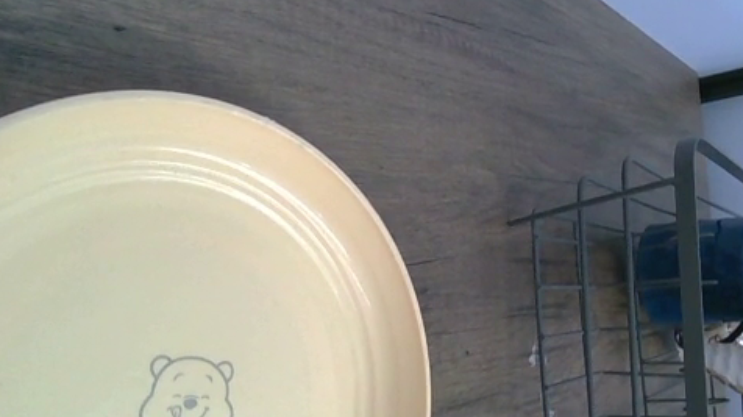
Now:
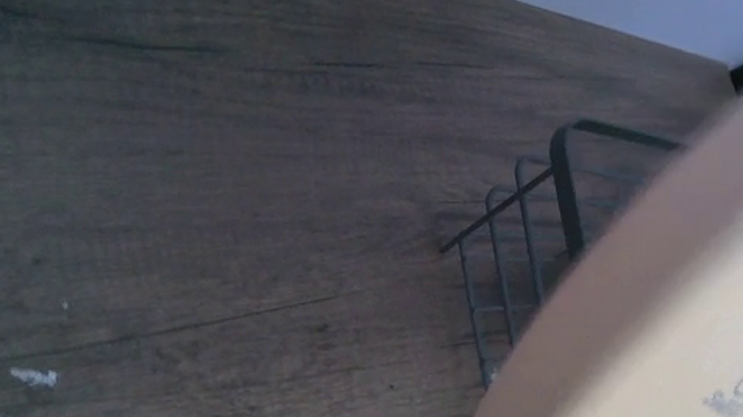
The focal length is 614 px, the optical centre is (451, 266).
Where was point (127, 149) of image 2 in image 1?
[283, 78]
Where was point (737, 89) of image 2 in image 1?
[703, 100]
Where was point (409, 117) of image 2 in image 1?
[494, 85]
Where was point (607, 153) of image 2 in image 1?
[619, 145]
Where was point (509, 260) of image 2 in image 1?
[552, 238]
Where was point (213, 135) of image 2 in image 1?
[351, 75]
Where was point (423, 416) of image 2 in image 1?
[486, 381]
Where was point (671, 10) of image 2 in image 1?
[686, 18]
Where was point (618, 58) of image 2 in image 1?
[633, 53]
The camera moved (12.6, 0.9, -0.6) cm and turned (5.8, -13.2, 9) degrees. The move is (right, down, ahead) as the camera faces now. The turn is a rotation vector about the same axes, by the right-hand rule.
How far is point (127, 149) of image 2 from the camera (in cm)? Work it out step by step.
Same point in image 1: (283, 78)
Lens distortion: small
Without the rotation = (283, 78) rotated by (-5.8, 13.2, -9) degrees = (409, 166)
Parallax in x = 409 - 127 = 282 px
Pixels from centre = 409 - 451 = -42 px
Depth = (focal length * move right - pixels from centre * move ahead) / parallax = (614 * 12.6 - (-42) * (-0.6)) / 282 = (7736.4 - 25.2) / 282 = 7711.2 / 282 = 27.3 cm
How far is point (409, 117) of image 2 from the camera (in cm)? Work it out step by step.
Same point in image 1: (494, 85)
Lens distortion: small
Without the rotation = (494, 85) rotated by (-5.8, 13.2, -9) degrees = (613, 130)
Parallax in x = 613 - 409 = 204 px
Pixels from centre = 613 - 451 = 162 px
Depth = (focal length * move right - pixels from centre * move ahead) / parallax = (614 * 12.6 - 162 * (-0.6)) / 204 = (7736.4 - (-97.2)) / 204 = 7833.6 / 204 = 38.4 cm
